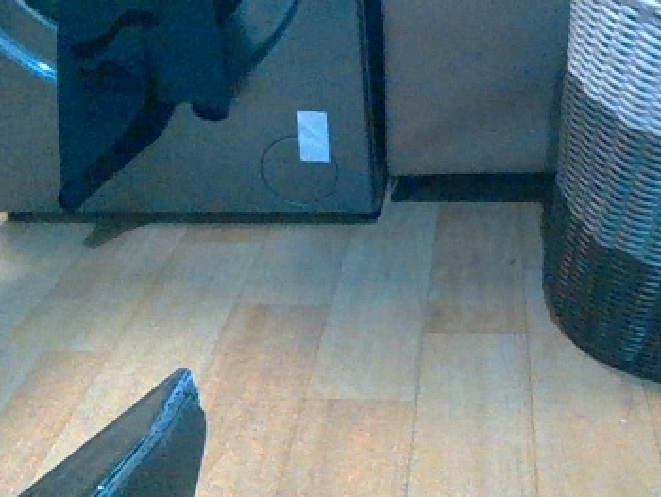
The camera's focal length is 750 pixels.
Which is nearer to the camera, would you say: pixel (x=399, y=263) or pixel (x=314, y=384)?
pixel (x=314, y=384)

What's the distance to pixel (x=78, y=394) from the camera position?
about 0.929 metres

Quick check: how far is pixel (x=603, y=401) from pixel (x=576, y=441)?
about 0.074 metres

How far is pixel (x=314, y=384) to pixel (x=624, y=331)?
about 0.363 metres

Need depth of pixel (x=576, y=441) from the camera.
about 0.791 metres

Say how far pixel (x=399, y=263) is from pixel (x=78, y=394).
about 0.438 metres

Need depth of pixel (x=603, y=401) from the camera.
about 0.838 metres

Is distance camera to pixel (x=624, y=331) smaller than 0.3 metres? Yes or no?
no

